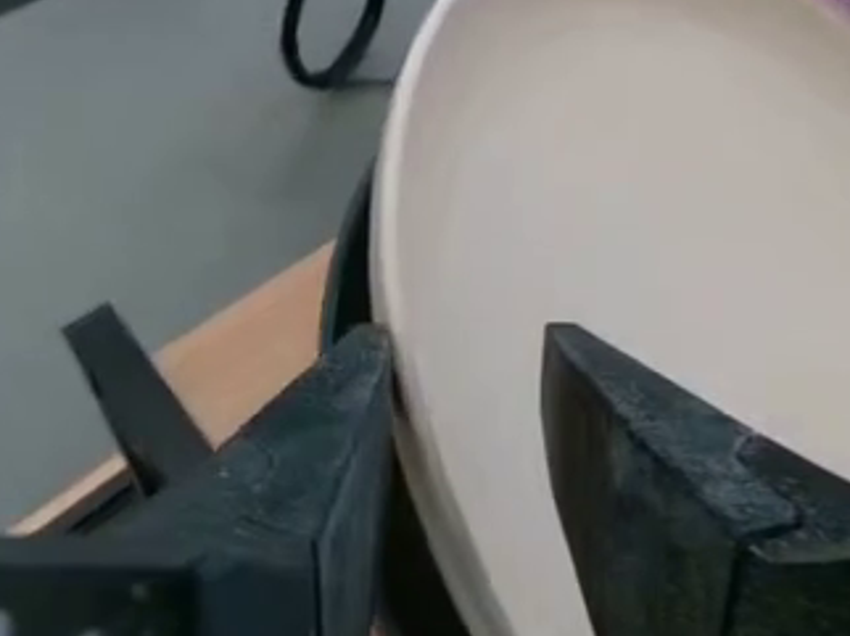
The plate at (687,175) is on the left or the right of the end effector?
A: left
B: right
B
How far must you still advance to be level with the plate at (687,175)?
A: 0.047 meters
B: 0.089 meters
B
